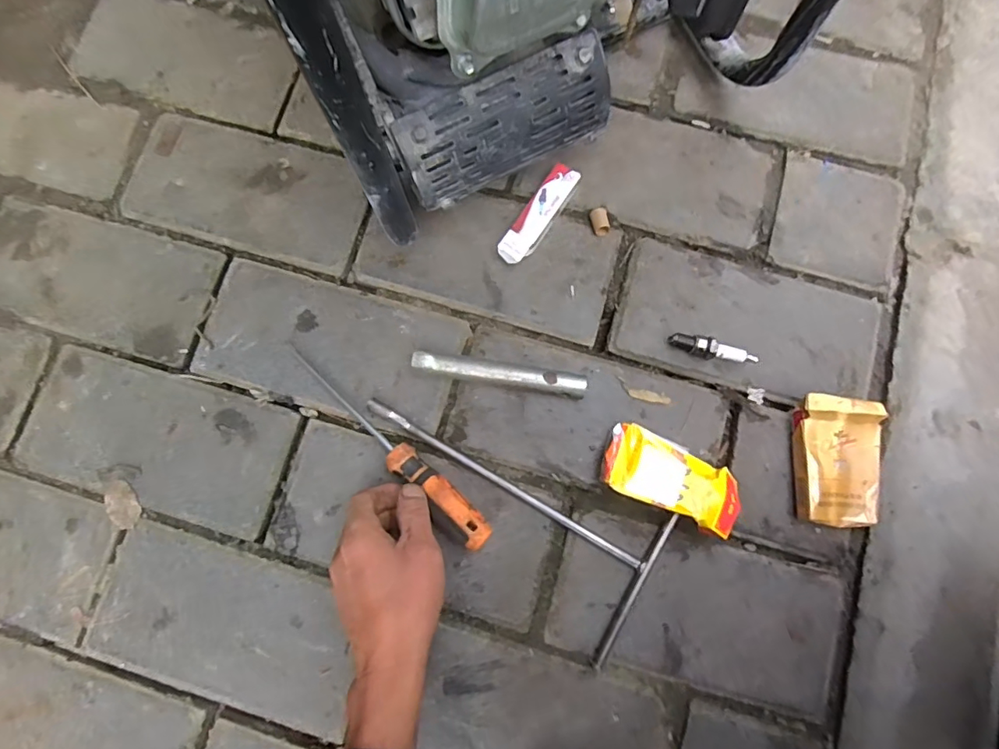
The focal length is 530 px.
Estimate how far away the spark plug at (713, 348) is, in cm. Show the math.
Edge pixels: (670, 345), (757, 357)
Real size ≈ 7.9 cm
Size in pixels = √((757 - 670)² + (357 - 345)²) = 88 px
Distance from the camera = focal length · real size / size in pixels = 530 · 7.9 / 88 = 47.6 cm
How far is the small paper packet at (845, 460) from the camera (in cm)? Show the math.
Edge pixels: (839, 396), (839, 528)
Real size ≈ 11.4 cm
Size in pixels = 528 - 396 = 132 px
Distance from the camera = focal length · real size / size in pixels = 530 · 11.4 / 132 = 45.8 cm
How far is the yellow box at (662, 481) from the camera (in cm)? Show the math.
Edge pixels: (605, 449), (741, 509)
Real size ≈ 12.5 cm
Size in pixels = √((741 - 605)² + (509 - 449)²) = 149 px
Distance from the camera = focal length · real size / size in pixels = 530 · 12.5 / 149 = 44.5 cm
